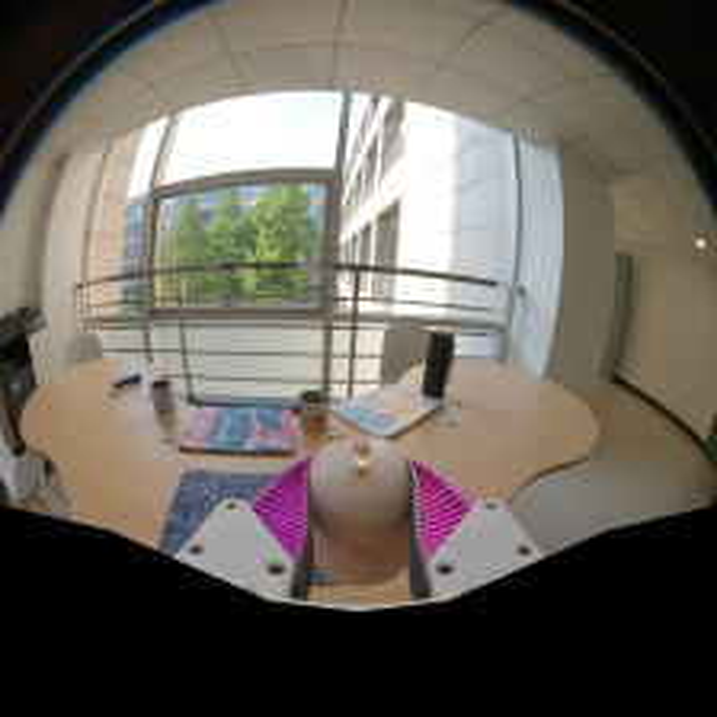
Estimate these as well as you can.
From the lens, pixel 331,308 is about 2.02 meters away.
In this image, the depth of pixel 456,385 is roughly 1.01 meters.
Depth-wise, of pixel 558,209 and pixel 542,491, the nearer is pixel 542,491.
